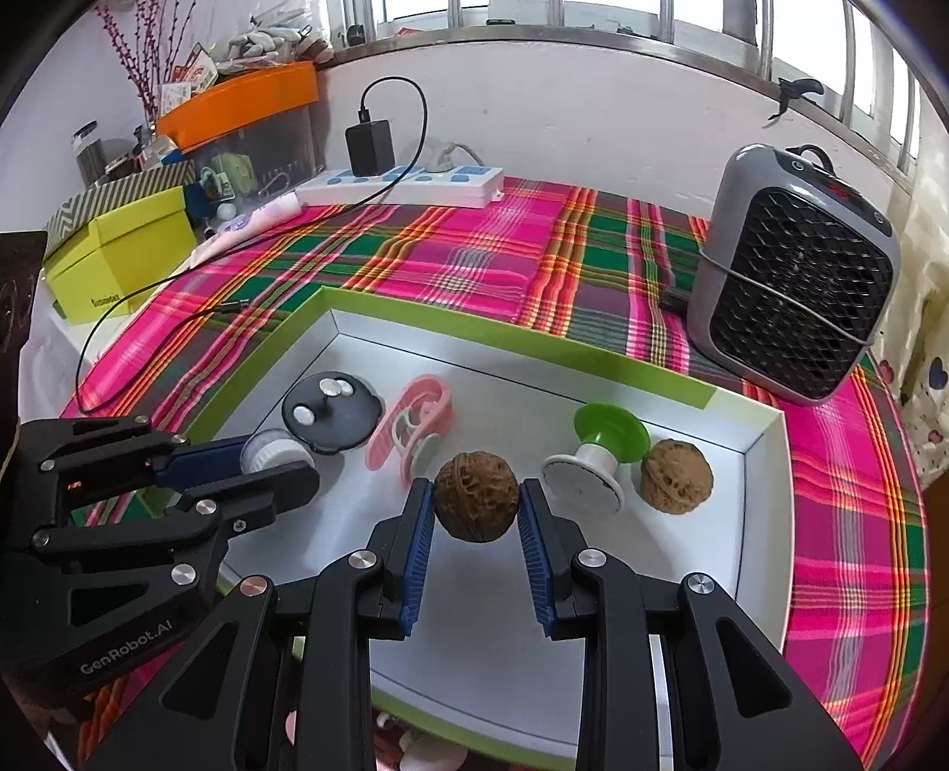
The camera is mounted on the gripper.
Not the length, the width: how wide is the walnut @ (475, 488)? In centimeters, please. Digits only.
2.6

